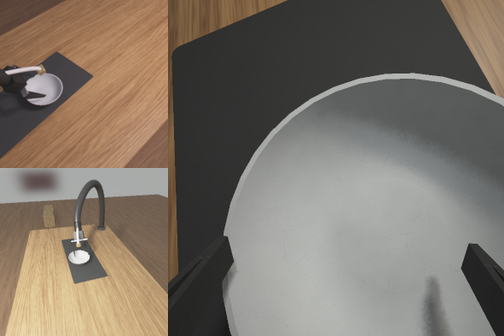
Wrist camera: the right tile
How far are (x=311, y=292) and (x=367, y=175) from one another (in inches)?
2.79

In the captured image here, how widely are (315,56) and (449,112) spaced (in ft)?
0.366

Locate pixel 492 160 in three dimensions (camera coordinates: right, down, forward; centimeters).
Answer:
(7.8, -0.4, 10.0)

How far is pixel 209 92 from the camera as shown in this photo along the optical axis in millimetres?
181

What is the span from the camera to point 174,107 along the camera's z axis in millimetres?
186

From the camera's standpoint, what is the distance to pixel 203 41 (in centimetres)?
19.6

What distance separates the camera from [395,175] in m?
0.125

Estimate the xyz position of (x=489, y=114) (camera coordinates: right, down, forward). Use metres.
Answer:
(0.071, -0.025, 0.093)

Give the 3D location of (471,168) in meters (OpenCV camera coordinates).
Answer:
(0.072, 0.000, 0.108)

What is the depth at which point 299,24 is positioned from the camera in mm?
174

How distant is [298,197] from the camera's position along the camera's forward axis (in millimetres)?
128

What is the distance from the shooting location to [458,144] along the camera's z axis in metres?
0.109

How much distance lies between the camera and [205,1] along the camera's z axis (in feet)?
0.686

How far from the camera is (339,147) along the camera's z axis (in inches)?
5.04
